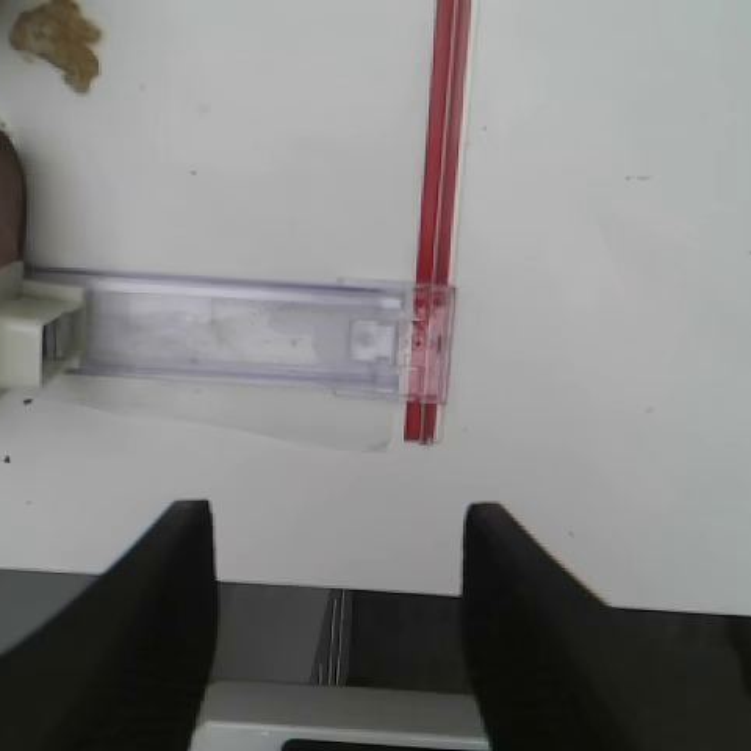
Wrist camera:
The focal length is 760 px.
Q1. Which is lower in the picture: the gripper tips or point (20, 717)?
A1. Point (20, 717)

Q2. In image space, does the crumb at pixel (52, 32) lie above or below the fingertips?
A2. Above

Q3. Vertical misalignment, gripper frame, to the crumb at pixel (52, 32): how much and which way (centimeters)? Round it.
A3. Up by 8 cm

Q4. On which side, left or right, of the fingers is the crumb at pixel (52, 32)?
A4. Left

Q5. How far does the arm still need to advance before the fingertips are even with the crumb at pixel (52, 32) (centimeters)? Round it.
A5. 14 cm

